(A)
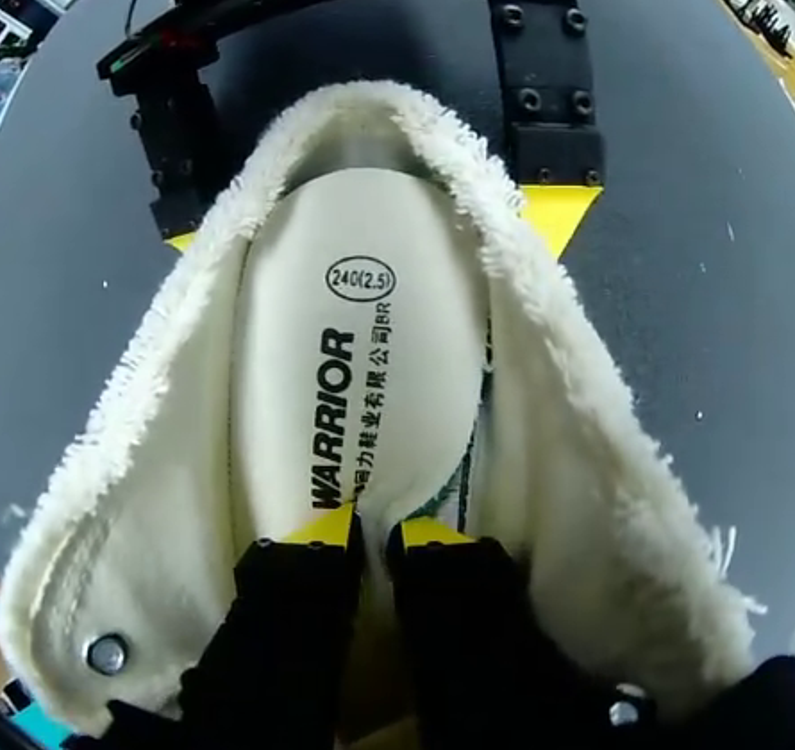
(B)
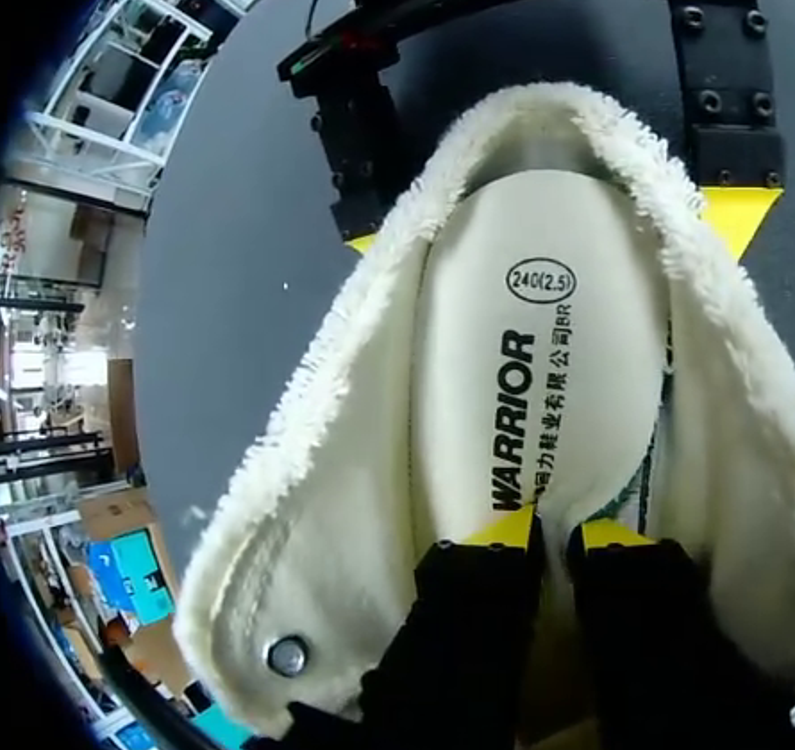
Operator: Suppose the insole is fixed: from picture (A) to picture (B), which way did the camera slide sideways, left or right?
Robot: left
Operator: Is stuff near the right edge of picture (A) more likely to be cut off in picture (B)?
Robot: yes
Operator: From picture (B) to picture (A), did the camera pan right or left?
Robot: right
